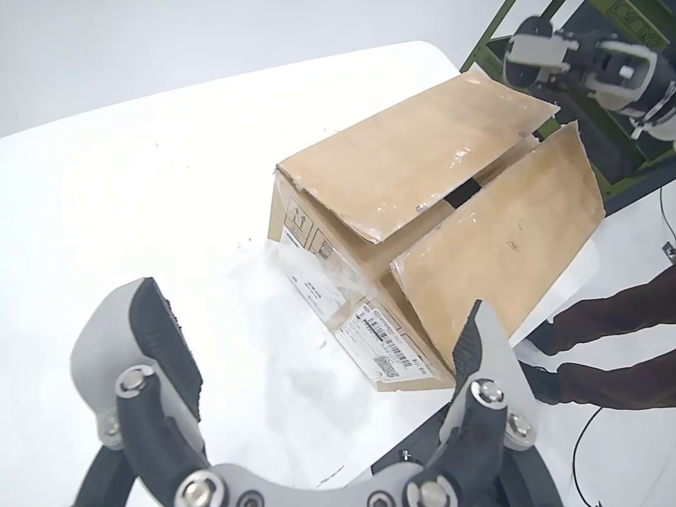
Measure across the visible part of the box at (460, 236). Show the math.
Actual size: about 23.8 cm
Edges: (366, 119), (525, 317)
Size in pixels = sqrt((525 - 366)^2 + (317 - 119)^2) = 254 px
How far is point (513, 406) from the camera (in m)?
0.08
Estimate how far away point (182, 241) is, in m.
0.39
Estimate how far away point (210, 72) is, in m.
1.30
